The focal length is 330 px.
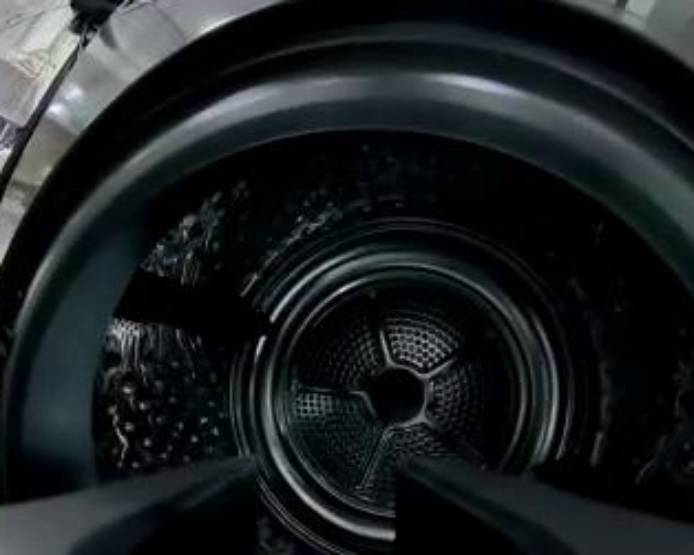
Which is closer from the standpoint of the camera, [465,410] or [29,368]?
[29,368]

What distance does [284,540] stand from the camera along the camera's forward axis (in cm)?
46.0

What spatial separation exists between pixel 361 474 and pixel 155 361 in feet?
1.26

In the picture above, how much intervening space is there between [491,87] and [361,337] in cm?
51.2

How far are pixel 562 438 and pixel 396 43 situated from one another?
21.21 inches

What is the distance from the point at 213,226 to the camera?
0.43m

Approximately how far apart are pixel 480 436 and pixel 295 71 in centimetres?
56.0

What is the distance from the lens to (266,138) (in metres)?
0.14

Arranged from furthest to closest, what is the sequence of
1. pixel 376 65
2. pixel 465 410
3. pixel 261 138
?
pixel 465 410
pixel 261 138
pixel 376 65

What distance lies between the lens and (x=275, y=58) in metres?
0.12

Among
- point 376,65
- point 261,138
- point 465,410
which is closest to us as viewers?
point 376,65

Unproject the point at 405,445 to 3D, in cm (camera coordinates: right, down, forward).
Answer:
(10.2, 28.3, 52.9)

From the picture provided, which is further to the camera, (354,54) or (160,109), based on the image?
(160,109)

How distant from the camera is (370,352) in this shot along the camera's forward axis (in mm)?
579

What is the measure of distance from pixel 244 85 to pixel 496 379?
54.0 centimetres

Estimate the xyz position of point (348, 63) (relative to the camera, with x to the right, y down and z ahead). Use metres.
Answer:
(0.001, -0.081, 0.116)

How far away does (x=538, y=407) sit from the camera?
0.46 meters

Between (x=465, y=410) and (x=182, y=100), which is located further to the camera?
(x=465, y=410)

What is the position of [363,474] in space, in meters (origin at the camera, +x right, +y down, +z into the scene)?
(0.032, 0.337, 0.524)

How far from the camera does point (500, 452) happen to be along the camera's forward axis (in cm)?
47.6

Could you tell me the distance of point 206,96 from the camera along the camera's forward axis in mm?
130

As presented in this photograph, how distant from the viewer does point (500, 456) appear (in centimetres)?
47.4

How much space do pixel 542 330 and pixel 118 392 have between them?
23.41 inches
